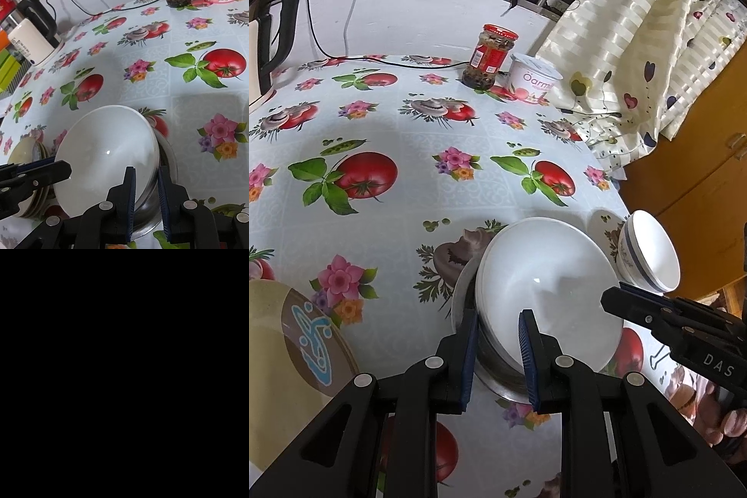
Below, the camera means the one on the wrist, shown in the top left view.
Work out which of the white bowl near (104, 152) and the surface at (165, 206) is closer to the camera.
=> surface at (165, 206)
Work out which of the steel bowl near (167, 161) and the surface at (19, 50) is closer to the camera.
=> steel bowl near (167, 161)
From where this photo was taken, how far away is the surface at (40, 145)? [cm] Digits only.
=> 27.5
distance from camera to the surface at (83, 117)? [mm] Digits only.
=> 179
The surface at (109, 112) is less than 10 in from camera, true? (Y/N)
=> Y.
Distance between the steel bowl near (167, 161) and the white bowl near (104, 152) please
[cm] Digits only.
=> 7.2
